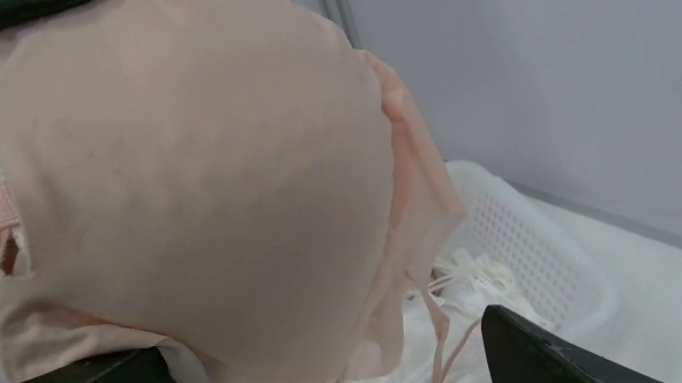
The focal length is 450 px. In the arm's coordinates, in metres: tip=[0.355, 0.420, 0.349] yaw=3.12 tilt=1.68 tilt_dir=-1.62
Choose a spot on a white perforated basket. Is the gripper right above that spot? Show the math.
White perforated basket: at (568, 288)
Spot straight below the gripper: (347, 316)
Error right in the image ~ 0.146 m
Error up in the image ~ 0.191 m
Image right, in the arm's axes = (cos(yaw), sin(yaw)) = (cos(3.12), sin(3.12)) = (-1.000, 0.022)
Image up, in the arm's axes = (-sin(yaw), cos(yaw)) = (-0.022, -1.000)
Move = error right * image right + error up * image up = 0.146 * (-1.000, 0.022) + 0.191 * (-0.022, -1.000) = (-0.150, -0.188) m
Goal = tip + move = (0.355, 0.420) + (-0.150, -0.188) = (0.205, 0.232) m
Length of the move = sqrt((-0.150)**2 + (-0.188)**2) = 0.241 m
Lined up (within 0.02 m)? 0.241 >= 0.02, so no
